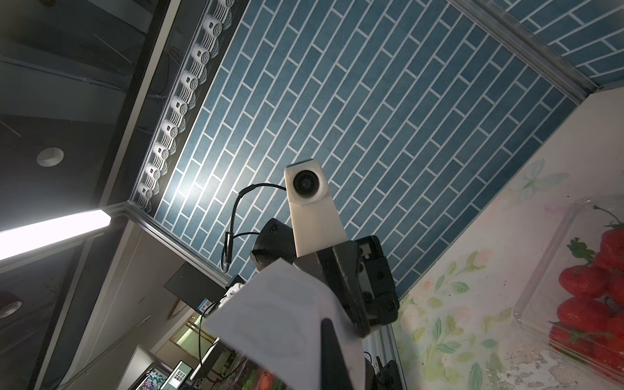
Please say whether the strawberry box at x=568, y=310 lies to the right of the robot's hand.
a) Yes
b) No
a
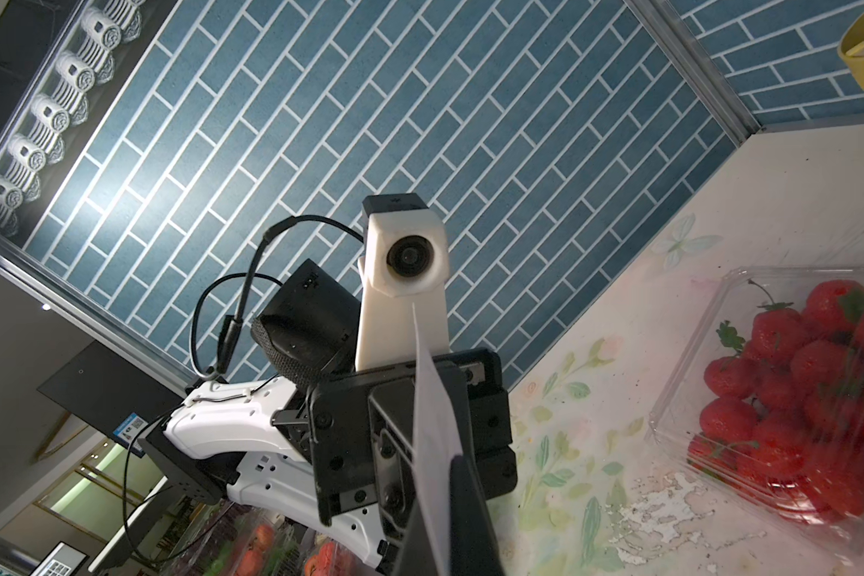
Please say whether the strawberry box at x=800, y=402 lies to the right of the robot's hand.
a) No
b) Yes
b
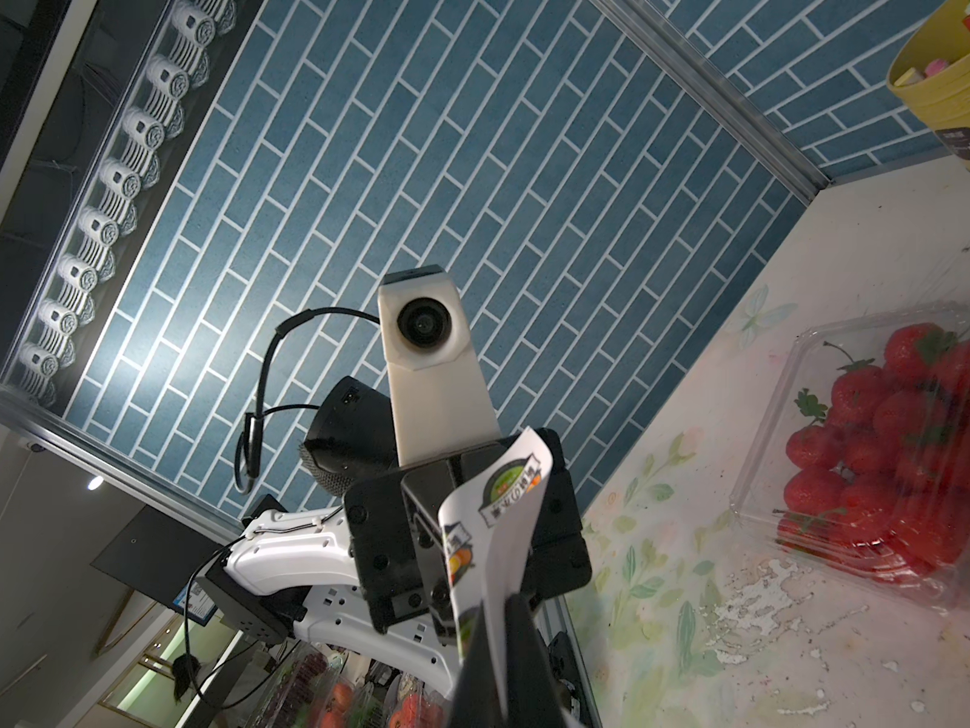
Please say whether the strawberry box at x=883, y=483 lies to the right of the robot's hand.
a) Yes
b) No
a
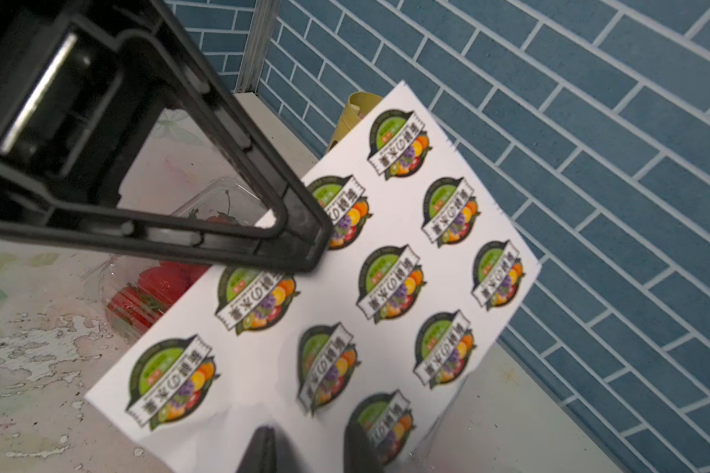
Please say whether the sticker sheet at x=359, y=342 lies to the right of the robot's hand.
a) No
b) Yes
b
